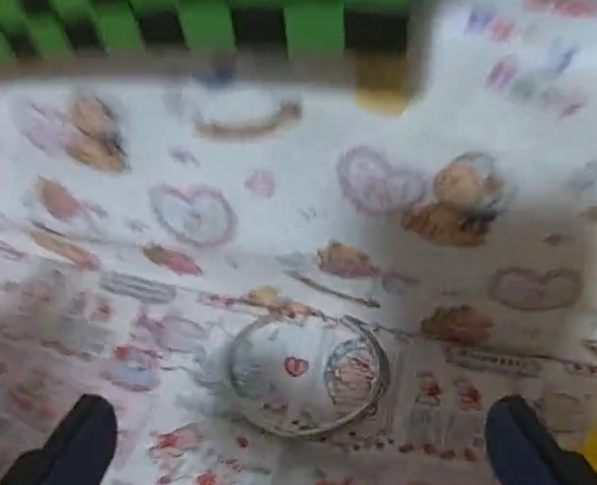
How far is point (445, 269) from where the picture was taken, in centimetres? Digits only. 15.9
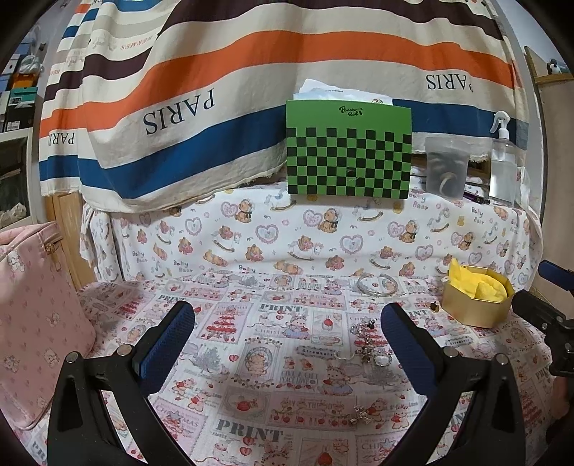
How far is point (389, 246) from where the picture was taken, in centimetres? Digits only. 32.1
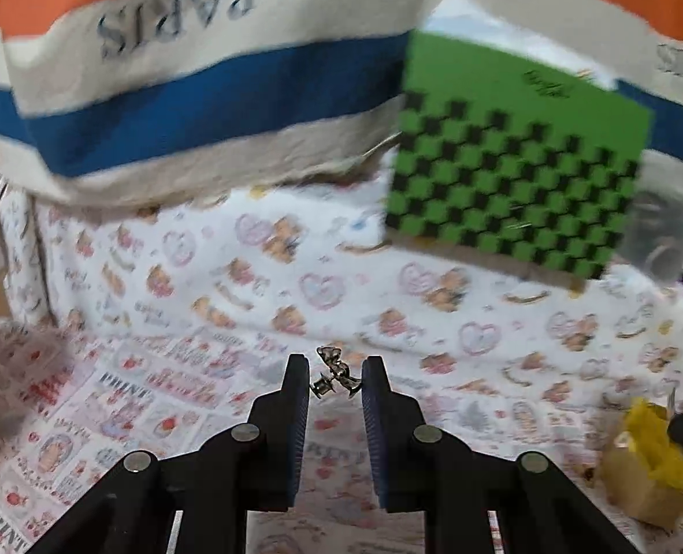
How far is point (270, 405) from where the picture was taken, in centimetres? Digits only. 8.9
